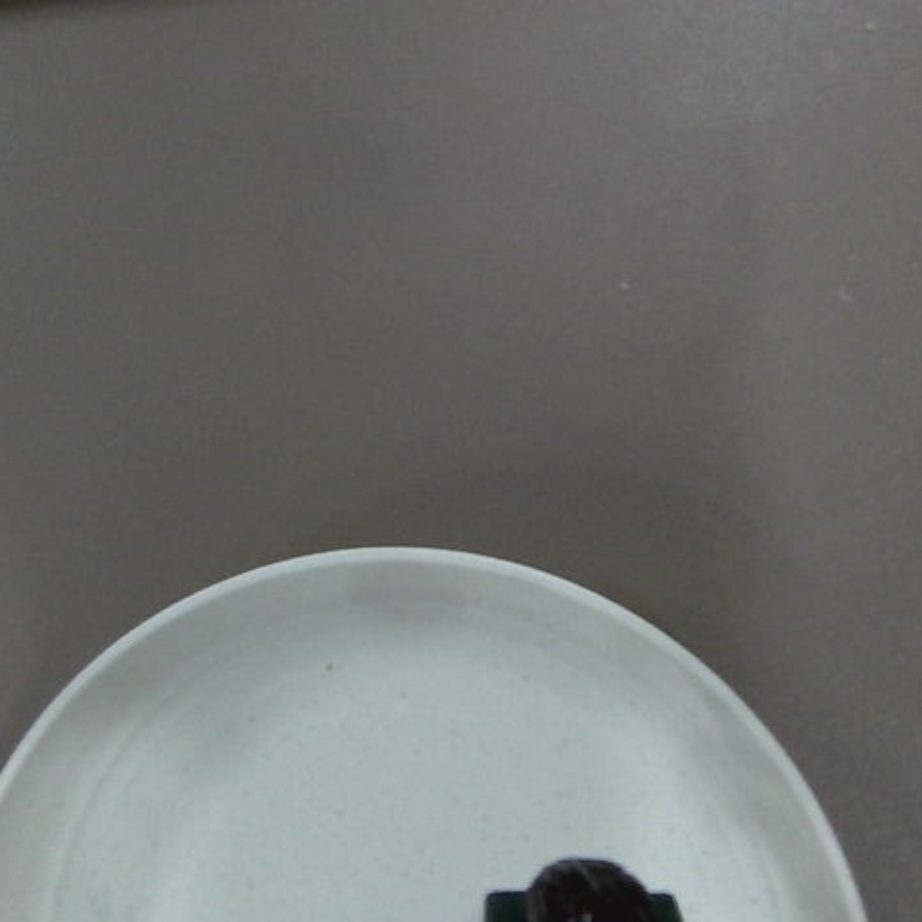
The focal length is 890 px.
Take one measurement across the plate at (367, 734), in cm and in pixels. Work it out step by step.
Physical size: about 15.6 cm
Edges: (27, 734), (769, 734)
Apparent size = 769 - 27 = 742 px
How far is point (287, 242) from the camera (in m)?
0.23
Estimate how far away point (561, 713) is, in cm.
20.4
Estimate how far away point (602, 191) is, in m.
0.22
